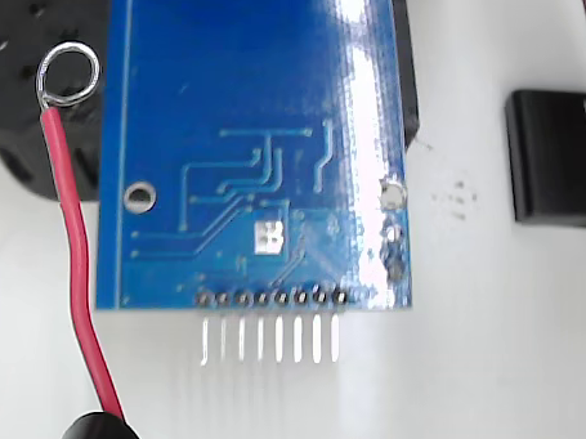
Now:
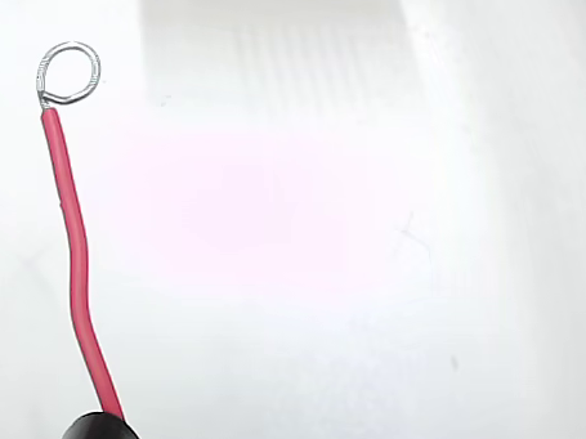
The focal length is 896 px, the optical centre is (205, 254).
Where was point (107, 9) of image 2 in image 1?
[54, 324]
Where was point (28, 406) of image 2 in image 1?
out of view
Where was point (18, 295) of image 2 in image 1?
out of view
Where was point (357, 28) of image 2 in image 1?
[285, 359]
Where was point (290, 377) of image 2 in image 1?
out of view
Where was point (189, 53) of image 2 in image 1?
[126, 384]
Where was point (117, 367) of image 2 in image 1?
out of view
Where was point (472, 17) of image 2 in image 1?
[404, 339]
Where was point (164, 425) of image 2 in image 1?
out of view
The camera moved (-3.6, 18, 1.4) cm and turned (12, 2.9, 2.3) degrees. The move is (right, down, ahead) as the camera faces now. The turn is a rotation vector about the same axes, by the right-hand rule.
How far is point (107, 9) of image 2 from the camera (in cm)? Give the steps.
Same point in image 1: (54, 324)
Lens distortion: too large to triangulate
Estimated depth ≈ 29.4 cm
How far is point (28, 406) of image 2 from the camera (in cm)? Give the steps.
Same point in image 1: out of view, so can't triangulate
Estimated depth ≈ 23.7 cm
